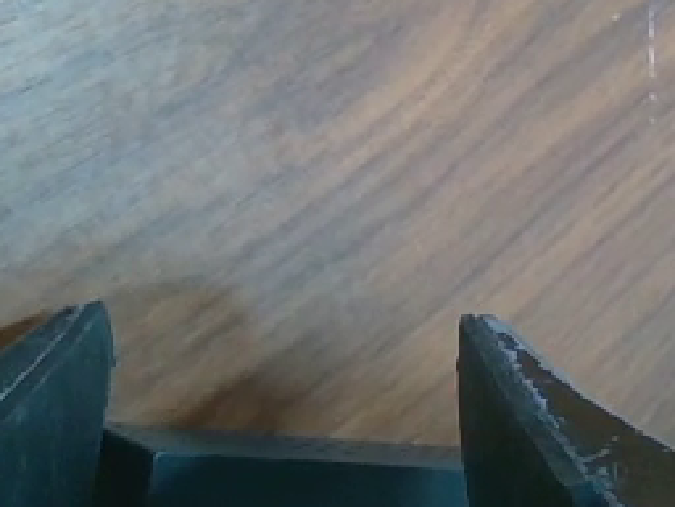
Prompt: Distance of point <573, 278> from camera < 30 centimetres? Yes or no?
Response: Yes.

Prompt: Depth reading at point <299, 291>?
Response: Approximately 17.5 centimetres.

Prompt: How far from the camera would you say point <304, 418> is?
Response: Approximately 17.6 centimetres.

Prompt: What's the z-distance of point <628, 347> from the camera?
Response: Approximately 22.4 centimetres.

